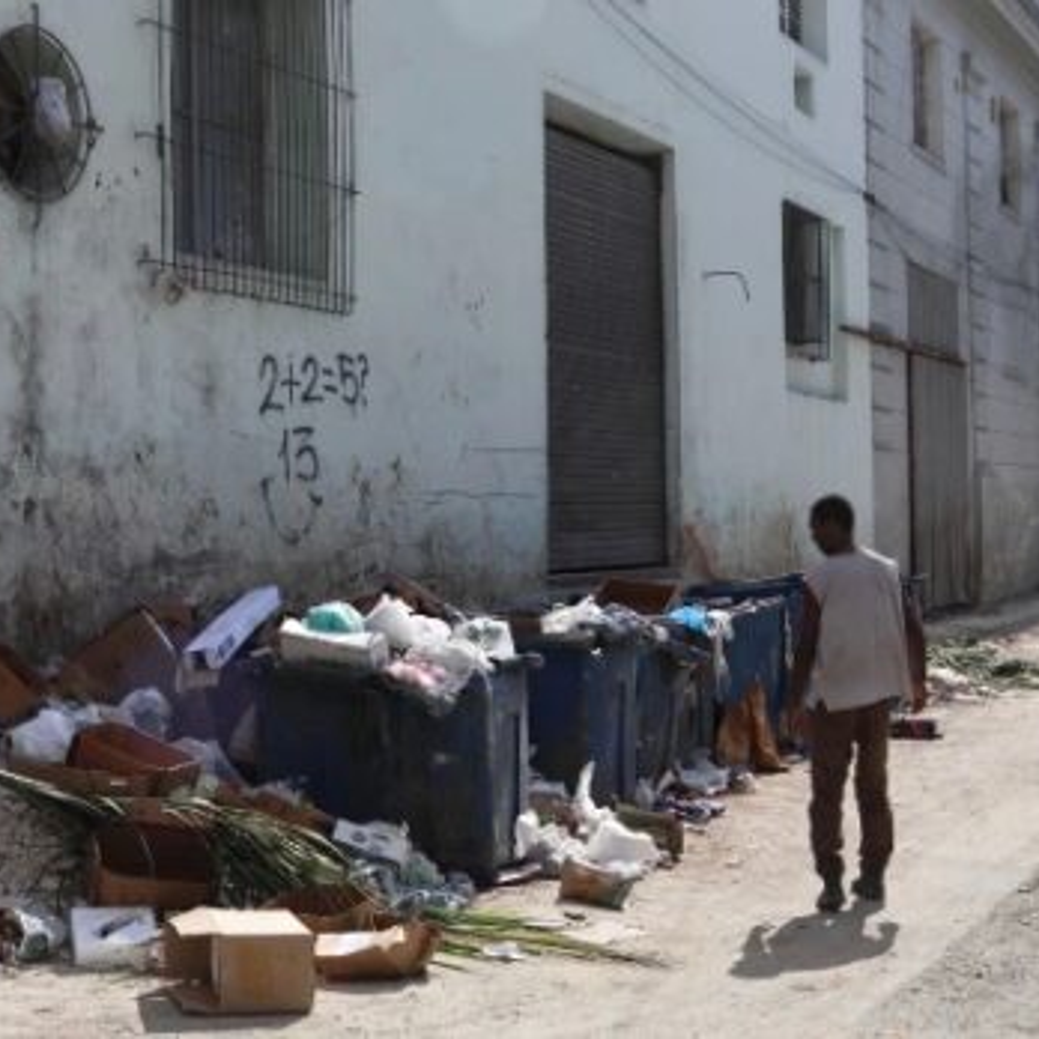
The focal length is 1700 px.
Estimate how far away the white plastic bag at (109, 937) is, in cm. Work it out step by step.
Opposite edges: (69, 933), (160, 933)
True span ≈ 29.3 cm
Apparent span = 160 − 69 = 91 px
Depth = focal length × true span ÷ apparent span = 1700 × 29.3 ÷ 91 = 547.4 cm
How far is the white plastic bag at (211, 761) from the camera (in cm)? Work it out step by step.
Opposite edges: (170, 740), (242, 779)
True span ≈ 33.3 cm
Apparent span = √((242 − 170)² + (779 − 740)²) = 82 px
Depth = focal length × true span ÷ apparent span = 1700 × 33.3 ÷ 82 = 690.4 cm
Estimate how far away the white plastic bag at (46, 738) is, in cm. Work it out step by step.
Opposite edges: (7, 735), (75, 734)
True span ≈ 26.0 cm
Apparent span = √((75 − 7)² + (735 − 734)²) = 68 px
Depth = focal length × true span ÷ apparent span = 1700 × 26.0 ÷ 68 = 650.0 cm
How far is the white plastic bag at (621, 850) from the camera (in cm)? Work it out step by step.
Opposite edges: (589, 834), (657, 864)
True span ≈ 31.0 cm
Apparent span = √((657 − 589)² + (864 − 834)²) = 74 px
Depth = focal length × true span ÷ apparent span = 1700 × 31.0 ÷ 74 = 712.2 cm
